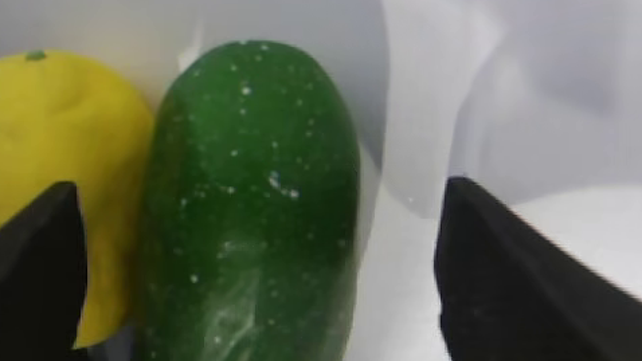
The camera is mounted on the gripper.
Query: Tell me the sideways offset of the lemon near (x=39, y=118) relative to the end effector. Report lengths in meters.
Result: 0.042 m to the left
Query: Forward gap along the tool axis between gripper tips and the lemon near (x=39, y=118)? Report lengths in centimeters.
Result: about 1.7 cm
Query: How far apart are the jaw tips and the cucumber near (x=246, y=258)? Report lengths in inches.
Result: about 0.4 in
